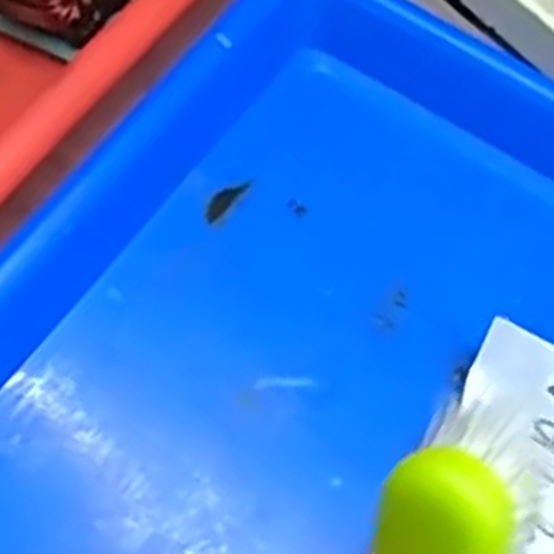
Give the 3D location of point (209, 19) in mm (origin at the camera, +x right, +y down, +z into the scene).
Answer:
(-24, -91, 382)

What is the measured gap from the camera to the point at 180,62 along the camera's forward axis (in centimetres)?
37.2

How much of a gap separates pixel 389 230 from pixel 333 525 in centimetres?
11.1

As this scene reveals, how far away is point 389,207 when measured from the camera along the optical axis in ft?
1.220

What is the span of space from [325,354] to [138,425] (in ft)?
0.216

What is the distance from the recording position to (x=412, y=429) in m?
0.330

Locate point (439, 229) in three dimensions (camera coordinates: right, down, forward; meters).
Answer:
(0.058, -0.017, 0.370)

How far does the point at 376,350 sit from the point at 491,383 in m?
0.042

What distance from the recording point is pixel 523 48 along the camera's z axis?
40.5 cm

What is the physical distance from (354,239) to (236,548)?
0.119 metres

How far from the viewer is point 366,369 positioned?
0.342 metres

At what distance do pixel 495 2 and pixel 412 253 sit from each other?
0.116 meters

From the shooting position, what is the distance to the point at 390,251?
1.204ft

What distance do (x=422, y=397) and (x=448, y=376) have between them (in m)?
0.012

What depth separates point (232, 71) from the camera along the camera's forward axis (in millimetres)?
376

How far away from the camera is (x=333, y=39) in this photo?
1.264ft

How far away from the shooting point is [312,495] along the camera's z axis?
31.9cm

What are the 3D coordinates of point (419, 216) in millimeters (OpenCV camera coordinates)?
(51, -21, 371)
